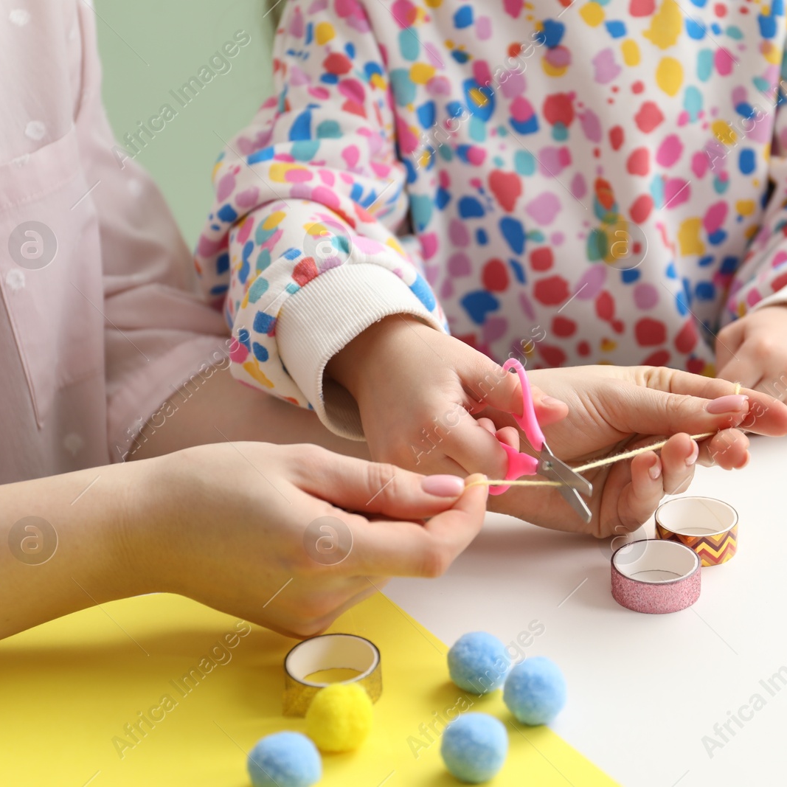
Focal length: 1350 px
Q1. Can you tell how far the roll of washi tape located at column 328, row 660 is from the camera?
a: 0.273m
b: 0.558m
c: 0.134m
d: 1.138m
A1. b

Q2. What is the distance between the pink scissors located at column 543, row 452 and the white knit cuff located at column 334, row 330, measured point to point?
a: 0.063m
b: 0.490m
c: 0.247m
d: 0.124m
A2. d

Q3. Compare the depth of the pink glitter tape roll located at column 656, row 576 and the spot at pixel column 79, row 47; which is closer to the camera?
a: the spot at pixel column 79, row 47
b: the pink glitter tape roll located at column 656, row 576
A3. b

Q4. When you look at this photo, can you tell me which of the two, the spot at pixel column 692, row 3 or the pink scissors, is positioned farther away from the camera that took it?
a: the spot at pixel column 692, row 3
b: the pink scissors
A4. a

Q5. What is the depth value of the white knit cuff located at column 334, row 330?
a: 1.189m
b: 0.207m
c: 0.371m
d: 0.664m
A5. d

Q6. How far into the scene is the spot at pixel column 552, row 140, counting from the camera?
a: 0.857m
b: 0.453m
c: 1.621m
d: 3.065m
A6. a

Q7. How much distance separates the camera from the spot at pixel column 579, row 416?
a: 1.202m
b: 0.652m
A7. b

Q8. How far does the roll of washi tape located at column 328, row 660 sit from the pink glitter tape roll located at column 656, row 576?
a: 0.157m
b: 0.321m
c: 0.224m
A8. a

